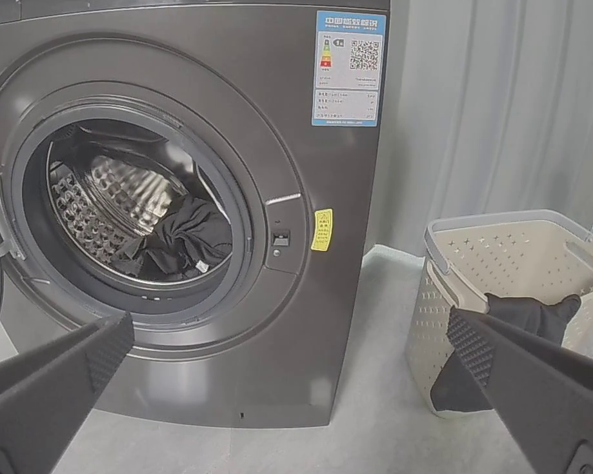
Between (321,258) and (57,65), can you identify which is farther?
(321,258)

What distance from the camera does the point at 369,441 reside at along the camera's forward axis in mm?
629

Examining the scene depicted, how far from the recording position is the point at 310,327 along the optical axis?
46.7cm

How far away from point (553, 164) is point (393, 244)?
2.054ft

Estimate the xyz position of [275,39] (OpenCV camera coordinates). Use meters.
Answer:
(-0.018, -0.174, 0.261)

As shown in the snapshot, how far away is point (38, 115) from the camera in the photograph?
0.296m

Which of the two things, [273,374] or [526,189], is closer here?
[273,374]

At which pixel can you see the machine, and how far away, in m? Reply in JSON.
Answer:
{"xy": [289, 356], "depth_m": 0.501}

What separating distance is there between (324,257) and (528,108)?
36.17 inches

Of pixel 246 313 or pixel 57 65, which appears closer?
pixel 57 65

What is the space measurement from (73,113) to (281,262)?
0.289 m

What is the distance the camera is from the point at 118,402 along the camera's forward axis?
585mm

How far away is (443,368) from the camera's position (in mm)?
594

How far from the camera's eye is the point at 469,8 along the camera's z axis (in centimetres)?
66.6

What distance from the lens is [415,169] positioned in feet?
3.178

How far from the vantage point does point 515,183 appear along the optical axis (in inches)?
39.47

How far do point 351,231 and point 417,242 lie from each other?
30.96 inches

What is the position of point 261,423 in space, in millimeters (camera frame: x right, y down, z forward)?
(-62, 357, 620)
